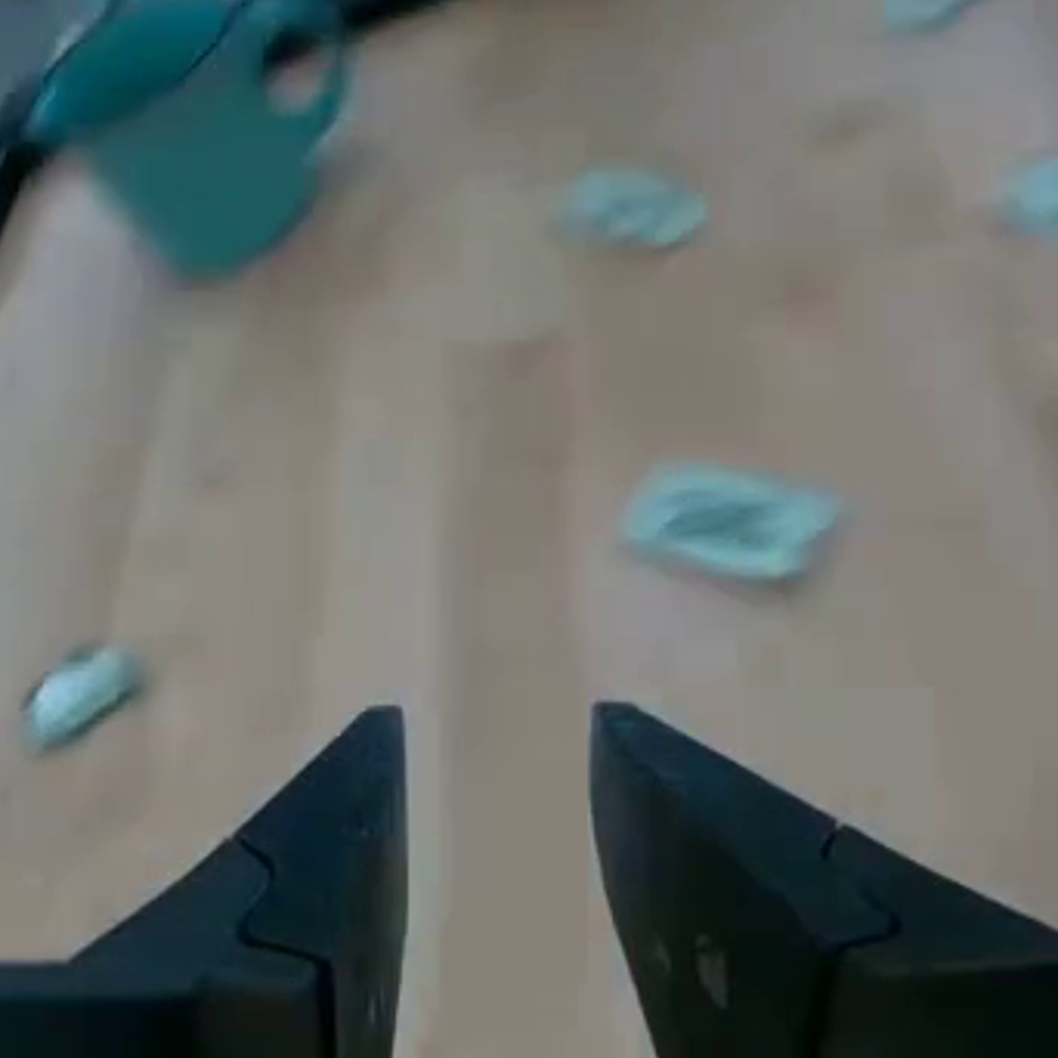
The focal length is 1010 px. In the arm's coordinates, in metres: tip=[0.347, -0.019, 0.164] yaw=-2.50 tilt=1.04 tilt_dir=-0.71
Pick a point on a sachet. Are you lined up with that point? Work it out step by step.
Sachet: at (731, 524)
Going straight down, the gripper lands at: (702, 1048)
Gap right in the image ≈ 0.035 m
Gap up in the image ≈ 0.146 m
Image right, in the arm's axes = (cos(yaw), sin(yaw)) = (cos(-2.50), sin(-2.50)) = (-0.801, -0.598)
Image up, in the arm's axes = (-sin(yaw), cos(yaw)) = (0.598, -0.801)
Move = gap right * image right + gap up * image up = 0.035 * (-0.801, -0.598) + 0.146 * (0.598, -0.801) = (0.059, -0.138) m
Goal = tip + move = (0.347, -0.019) + (0.059, -0.138) = (0.406, -0.157) m
Distance to move = sqrt(0.059^2 + (-0.138)^2) = 0.150 m
Lined up (within 0.02 m)? 0.150 >= 0.02, so no
